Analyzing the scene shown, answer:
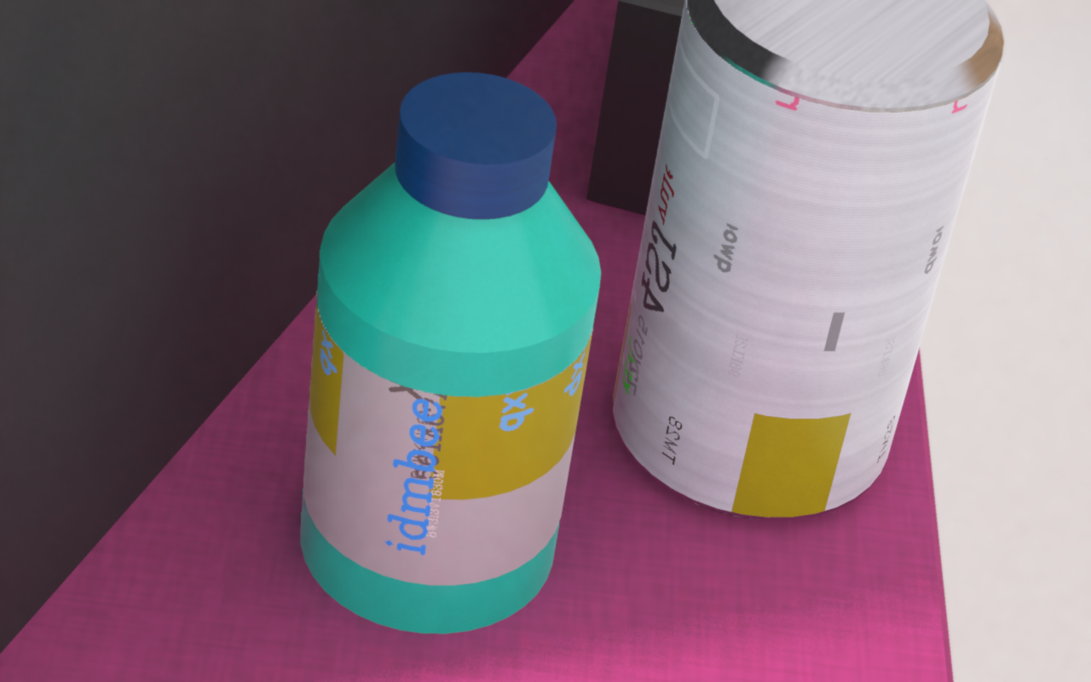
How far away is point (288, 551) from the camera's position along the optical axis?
1.715ft

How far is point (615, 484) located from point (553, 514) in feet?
0.149

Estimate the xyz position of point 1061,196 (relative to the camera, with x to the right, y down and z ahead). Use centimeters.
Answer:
(46.4, -13.0, 215.7)

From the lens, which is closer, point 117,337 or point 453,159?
point 453,159

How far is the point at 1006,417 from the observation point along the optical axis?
191.6cm

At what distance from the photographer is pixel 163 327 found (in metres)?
0.510

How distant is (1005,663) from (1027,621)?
49 mm

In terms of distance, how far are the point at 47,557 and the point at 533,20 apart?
0.245m

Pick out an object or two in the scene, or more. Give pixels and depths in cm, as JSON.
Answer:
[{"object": "bottle", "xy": [447, 367], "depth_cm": 46.1}]

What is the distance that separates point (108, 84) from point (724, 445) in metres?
0.163

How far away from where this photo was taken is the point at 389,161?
1.985ft

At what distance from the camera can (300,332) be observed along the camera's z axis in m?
0.579

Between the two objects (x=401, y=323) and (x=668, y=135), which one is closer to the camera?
(x=401, y=323)

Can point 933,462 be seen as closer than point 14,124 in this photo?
No

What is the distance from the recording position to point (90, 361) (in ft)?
1.581

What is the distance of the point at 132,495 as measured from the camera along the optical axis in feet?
1.728

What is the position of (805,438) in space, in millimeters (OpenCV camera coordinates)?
(57, 21, 526)

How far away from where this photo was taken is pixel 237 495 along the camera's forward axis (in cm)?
53.4
